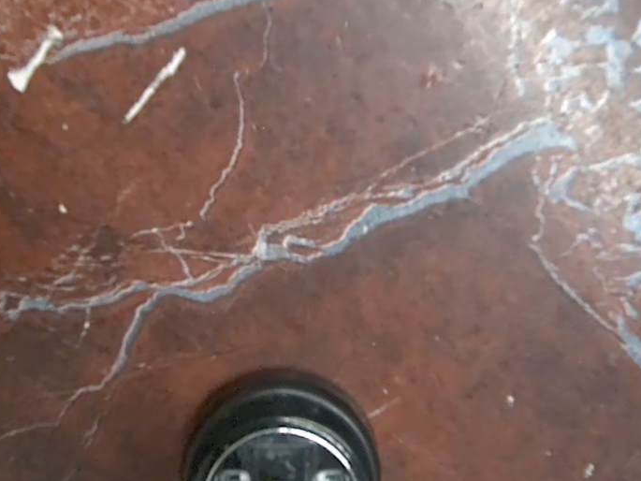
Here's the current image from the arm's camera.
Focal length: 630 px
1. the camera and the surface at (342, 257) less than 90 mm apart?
No
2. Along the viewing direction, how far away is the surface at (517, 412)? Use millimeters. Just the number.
122
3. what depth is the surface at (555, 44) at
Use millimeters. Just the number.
112
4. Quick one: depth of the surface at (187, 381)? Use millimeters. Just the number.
117
